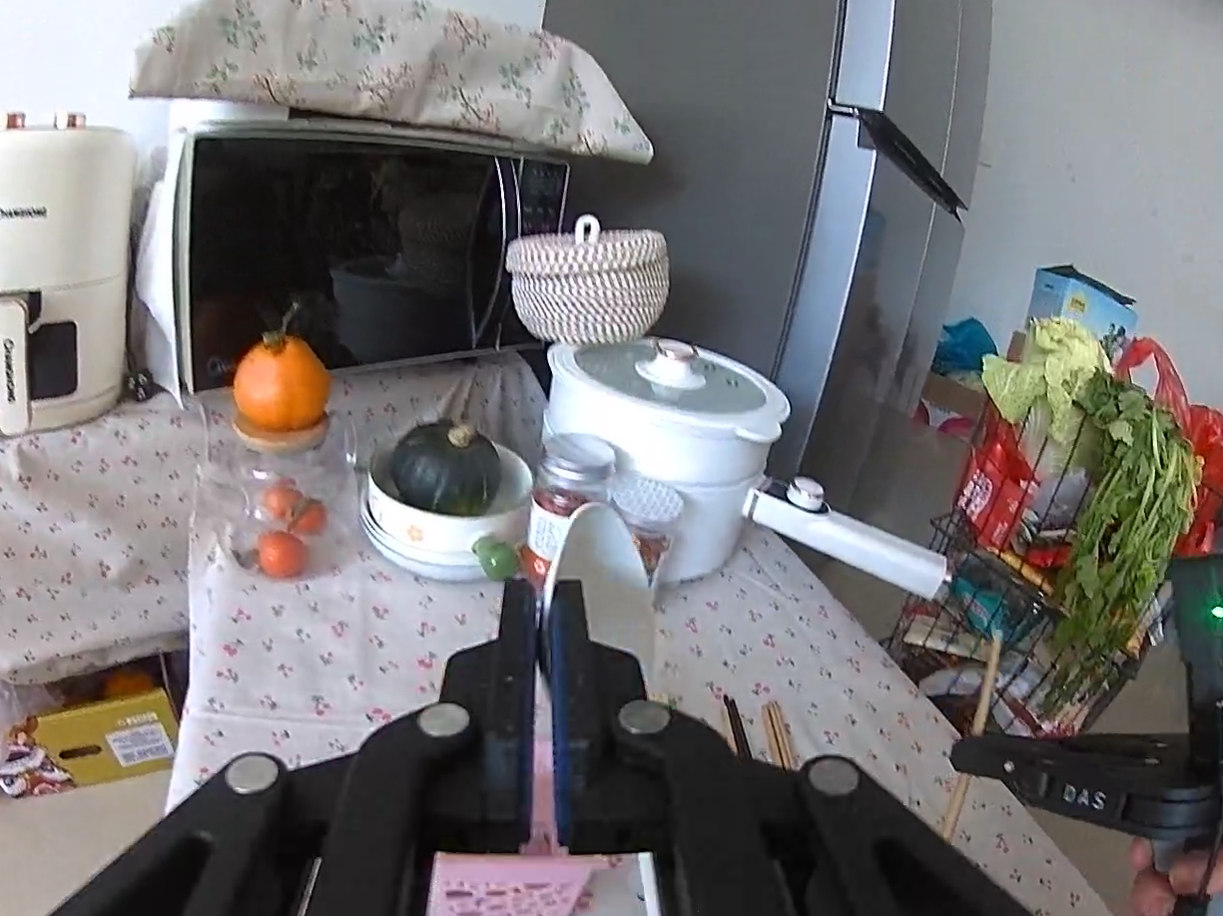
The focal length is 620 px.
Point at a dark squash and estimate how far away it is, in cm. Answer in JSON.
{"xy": [443, 466], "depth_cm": 51.6}
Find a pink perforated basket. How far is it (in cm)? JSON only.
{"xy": [531, 889], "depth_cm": 22.8}
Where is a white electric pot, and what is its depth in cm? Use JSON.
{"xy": [693, 421], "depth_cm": 47.6}
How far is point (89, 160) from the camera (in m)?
0.40
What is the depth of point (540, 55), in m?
0.57
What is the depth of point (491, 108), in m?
0.56
